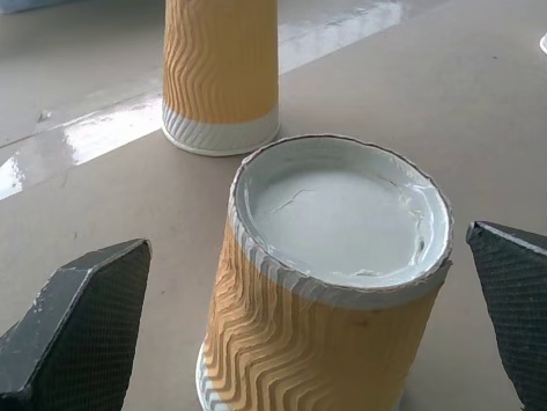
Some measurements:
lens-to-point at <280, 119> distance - 27.4 centimetres.
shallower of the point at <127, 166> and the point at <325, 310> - The point at <325, 310>.
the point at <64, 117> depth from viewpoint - 25.7 centimetres.
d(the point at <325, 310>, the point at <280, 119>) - 19.0 centimetres.
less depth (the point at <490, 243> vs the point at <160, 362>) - The point at <490, 243>.
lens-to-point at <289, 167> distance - 12.2 centimetres.
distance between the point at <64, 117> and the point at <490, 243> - 24.0 centimetres.
